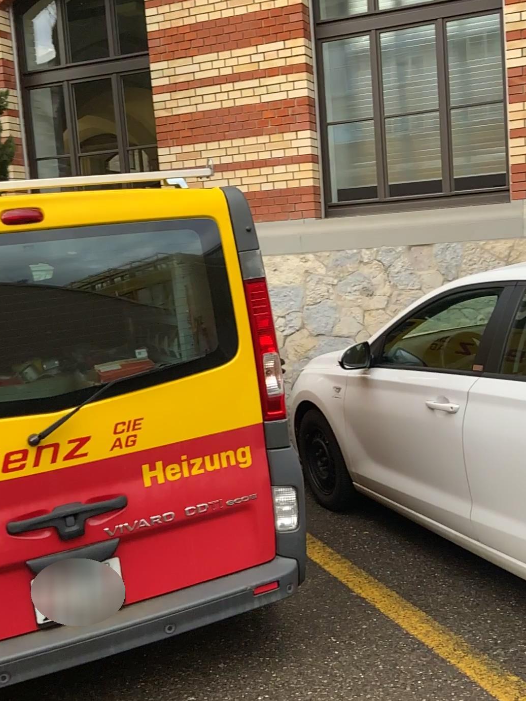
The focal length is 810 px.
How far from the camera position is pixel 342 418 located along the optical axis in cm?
442

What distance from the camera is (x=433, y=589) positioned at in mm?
3638

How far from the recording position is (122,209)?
9.51 feet

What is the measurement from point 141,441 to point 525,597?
1.79 m

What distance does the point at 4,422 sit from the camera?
108 inches

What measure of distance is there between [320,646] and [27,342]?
166 centimetres

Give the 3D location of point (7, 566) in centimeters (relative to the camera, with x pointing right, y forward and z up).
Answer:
(-85, 279, -72)

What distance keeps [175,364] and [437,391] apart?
1290mm

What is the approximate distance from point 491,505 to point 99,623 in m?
1.61

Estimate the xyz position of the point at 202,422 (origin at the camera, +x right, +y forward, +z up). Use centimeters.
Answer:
(-22, 300, -26)

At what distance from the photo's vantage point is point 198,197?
3024mm

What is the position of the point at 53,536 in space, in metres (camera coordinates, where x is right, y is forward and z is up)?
(-0.71, 2.83, -0.63)

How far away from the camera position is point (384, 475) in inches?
165

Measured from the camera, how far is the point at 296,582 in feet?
12.2

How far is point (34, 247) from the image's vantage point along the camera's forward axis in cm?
276

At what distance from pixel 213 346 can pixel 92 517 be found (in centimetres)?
73

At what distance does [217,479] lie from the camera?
3.04 meters
